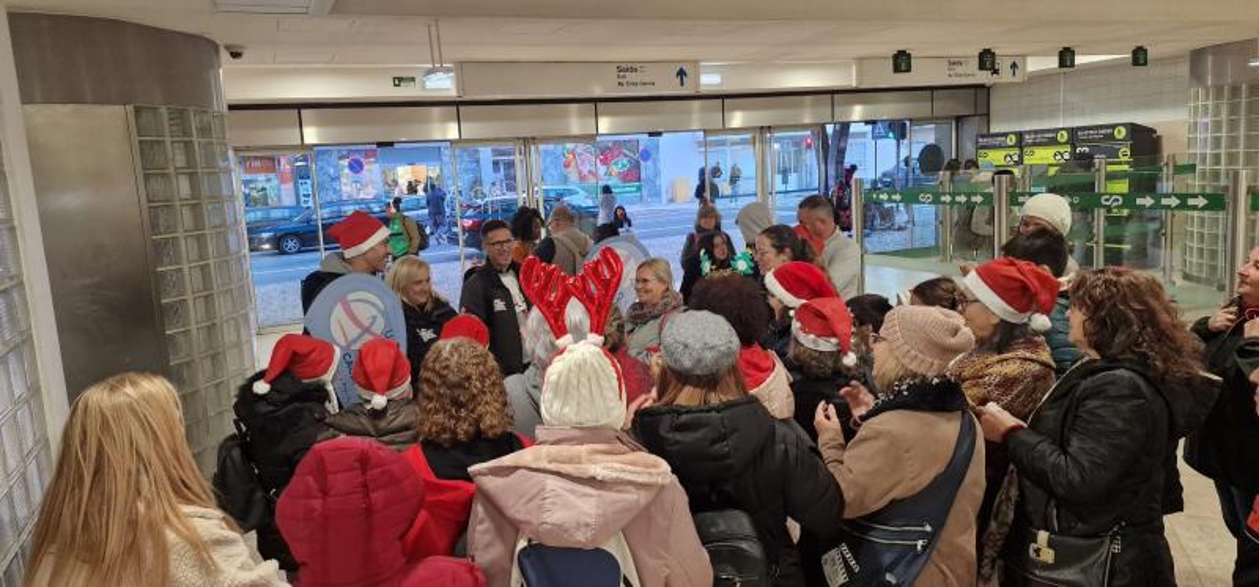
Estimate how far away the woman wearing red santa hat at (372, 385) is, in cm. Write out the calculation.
Opposite edges: (381, 336), (381, 443)
Physical span ~ 31.0 cm
Span in pixels = 443 - 336 = 107 px
Focal length ~ 870 px
Distance from the camera = focal length * physical span / span in pixels = 870 * 31.0 / 107 = 252.1 cm
